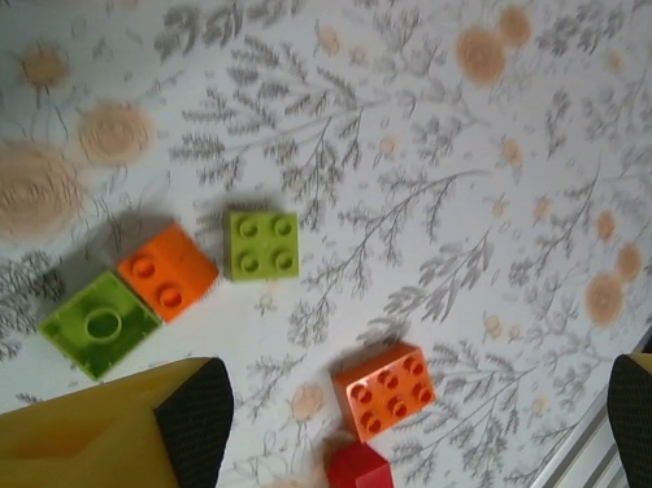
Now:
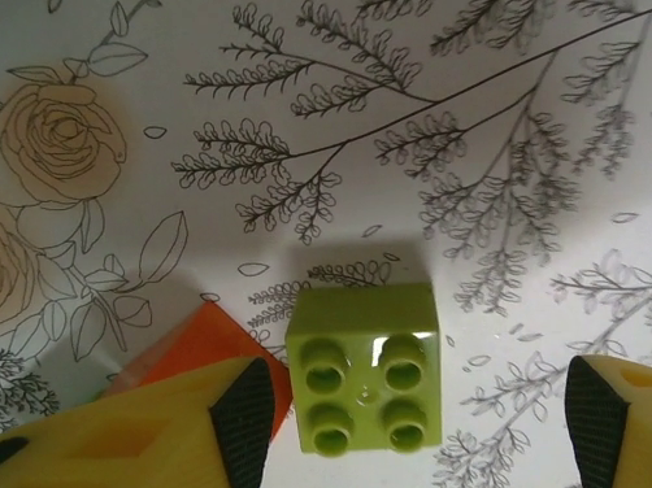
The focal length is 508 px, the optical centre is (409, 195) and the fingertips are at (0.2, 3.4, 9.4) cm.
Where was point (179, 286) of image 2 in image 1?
[160, 212]
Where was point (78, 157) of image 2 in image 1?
[120, 143]
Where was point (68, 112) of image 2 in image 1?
[121, 121]
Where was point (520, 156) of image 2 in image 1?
[320, 157]
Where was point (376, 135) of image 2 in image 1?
[262, 143]
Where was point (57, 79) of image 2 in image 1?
[120, 108]
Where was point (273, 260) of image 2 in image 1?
[211, 199]
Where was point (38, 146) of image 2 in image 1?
[101, 136]
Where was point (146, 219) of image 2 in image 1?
[149, 176]
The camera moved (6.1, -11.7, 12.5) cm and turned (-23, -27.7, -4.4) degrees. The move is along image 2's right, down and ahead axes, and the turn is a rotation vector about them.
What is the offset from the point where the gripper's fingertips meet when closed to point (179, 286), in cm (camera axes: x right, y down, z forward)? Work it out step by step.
Same point in image 1: (160, 212)
Lens distortion: small
Corrected for the turn = (160, 212) rotated by (23, 27.7, 4.4) degrees = (426, -5)
Parallax in y = -5 − 286 = -291 px
Pixels from centre = -5 − 195 = -200 px
Depth = (focal length × move down − pixels from centre × move ahead) / parallax = (508 × (-11.7) − (-200) × 12.5) / (-291) = (-5943.6 − (-2500)) / (-291) = -3443.6 / (-291) = 11.8 cm
Right of the camera = (x − centre x) × depth / focal length = (179 − 409) × 11.8 / 508 = -5.3 cm
Down from the camera = (y − centre y) × depth / focal length = (286 − 195) × 11.8 / 508 = 2.1 cm
Offset = (right, down, depth) − fingertips = (-5.3, 2.1, 11.8) − (0.2, 3.4, 9.4) = (-5.5, -1.3, 2.4) cm
Between the fingers? no
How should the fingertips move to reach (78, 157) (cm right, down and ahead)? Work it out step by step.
Same point in image 1: (120, 143)
Lens distortion: small
Corrected for the turn = (120, 143) rotated by (23, 27.7, 4.4) degrees = (390, -77)
Parallax in x = 390 − 78 = 312 px
Pixels from centre = 390 − 409 = -19 px
Depth = (focal length × move right − pixels from centre × move ahead) / parallax = (508 × 6.1 − (-19) × 12.5) / 312 = (3098.8 − (-237.5)) / 312 = 3336.3 / 312 = 10.7 cm
Right of the camera = (x − centre x) × depth / focal length = (78 − 409) × 10.7 / 508 = -7.0 cm
Down from the camera = (y − centre y) × depth / focal length = (157 − 195) × 10.7 / 508 = -0.8 cm
Offset = (right, down, depth) − fingertips = (-7.0, -0.8, 10.7) − (0.2, 3.4, 9.4) = (-7.2, -4.2, 1.3) cm
Between the fingers? no
